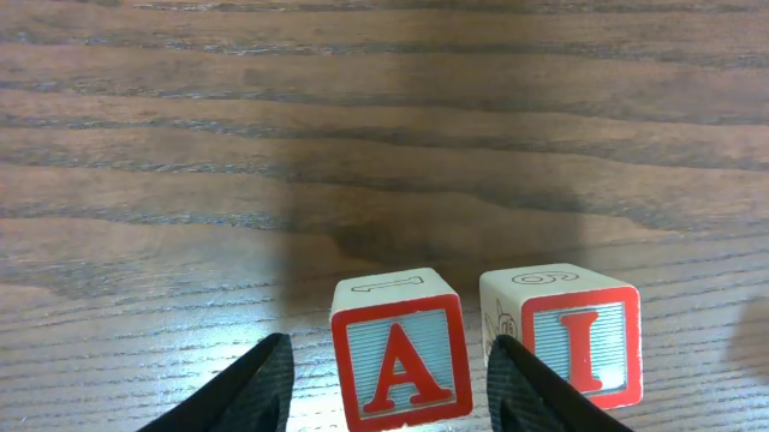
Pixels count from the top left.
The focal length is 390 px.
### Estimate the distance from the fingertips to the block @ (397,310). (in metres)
approximately 0.016 m

